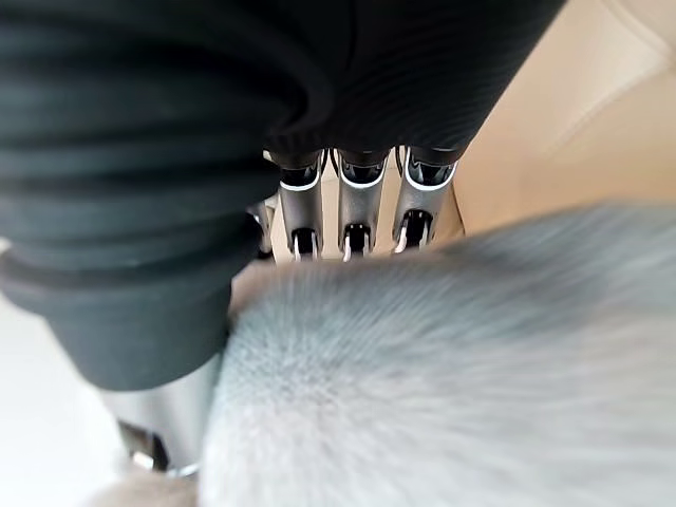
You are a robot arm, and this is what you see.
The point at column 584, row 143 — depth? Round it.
29 centimeters.
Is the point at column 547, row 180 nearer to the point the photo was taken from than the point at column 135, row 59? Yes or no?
No.
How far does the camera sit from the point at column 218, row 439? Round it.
5 centimeters.
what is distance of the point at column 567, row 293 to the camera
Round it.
7 centimeters.
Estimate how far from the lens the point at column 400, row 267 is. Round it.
7 centimeters.
